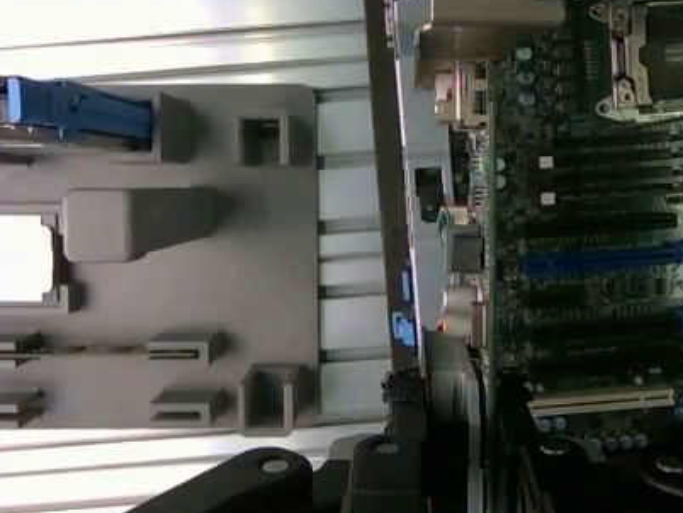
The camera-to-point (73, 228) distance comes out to 27.5 centimetres.
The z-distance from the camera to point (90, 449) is 44.4 centimetres.
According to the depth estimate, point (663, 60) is 35.8 centimetres from the camera.
